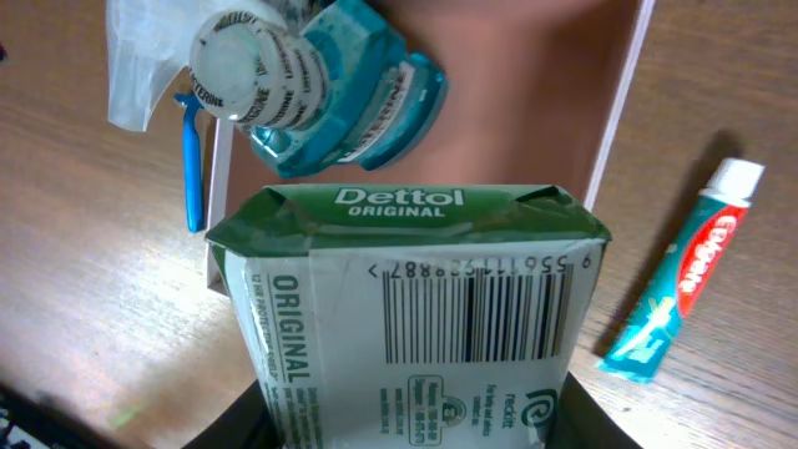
Prompt: Next: the toothpaste tube seen at (666, 303) or the packet seen at (412, 287), which is closer to the camera?
(1) the toothpaste tube
(2) the packet
Response: (2)

Prompt: The toothpaste tube seen at (666, 303) — how long is it?
(1) 276 mm
(2) 535 mm
(3) 142 mm
(4) 73 mm
Response: (3)

